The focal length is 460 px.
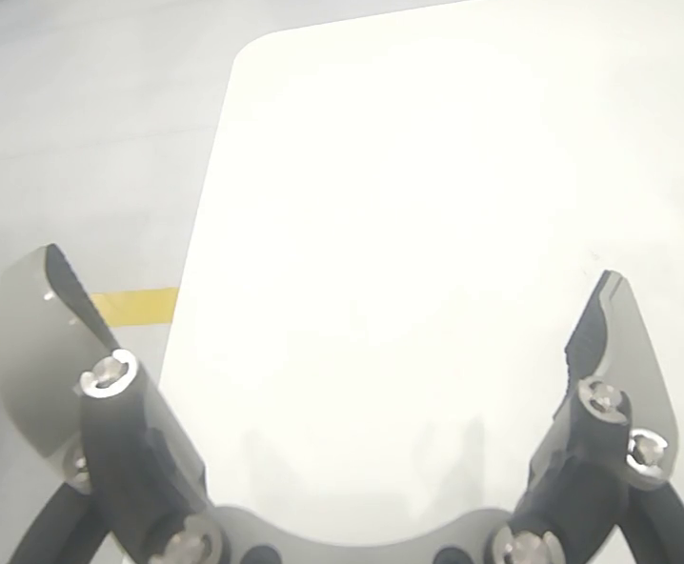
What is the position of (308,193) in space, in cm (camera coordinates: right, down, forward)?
(-2.8, -7.4, 38.3)

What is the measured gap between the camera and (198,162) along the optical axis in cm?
155.2

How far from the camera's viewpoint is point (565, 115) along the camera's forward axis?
1.223 ft

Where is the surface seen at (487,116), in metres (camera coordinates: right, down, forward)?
(0.129, -0.146, 0.390)

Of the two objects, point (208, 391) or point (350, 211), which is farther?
point (350, 211)

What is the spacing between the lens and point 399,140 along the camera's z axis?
0.396 metres

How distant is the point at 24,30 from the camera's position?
2.444 meters

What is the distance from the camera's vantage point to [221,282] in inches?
13.94

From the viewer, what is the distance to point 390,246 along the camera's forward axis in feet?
1.113

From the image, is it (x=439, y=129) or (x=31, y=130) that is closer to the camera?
(x=439, y=129)

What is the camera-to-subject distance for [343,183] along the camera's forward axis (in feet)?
1.254

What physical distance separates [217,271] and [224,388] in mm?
96

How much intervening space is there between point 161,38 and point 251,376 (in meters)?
2.245

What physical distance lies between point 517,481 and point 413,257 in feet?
0.516

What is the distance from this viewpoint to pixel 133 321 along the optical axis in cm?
126.9

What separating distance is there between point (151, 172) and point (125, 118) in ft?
1.283

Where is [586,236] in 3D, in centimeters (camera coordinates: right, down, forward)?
(17.2, -3.1, 31.0)

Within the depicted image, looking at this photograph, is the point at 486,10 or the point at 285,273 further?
the point at 486,10

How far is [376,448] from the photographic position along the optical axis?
0.270 m

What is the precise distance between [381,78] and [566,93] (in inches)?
6.92

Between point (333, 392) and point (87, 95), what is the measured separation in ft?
7.063

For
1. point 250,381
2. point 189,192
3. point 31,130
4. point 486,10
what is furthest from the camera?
point 31,130

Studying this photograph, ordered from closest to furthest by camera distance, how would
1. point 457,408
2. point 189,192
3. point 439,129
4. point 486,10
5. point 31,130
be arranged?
1. point 457,408
2. point 439,129
3. point 486,10
4. point 189,192
5. point 31,130
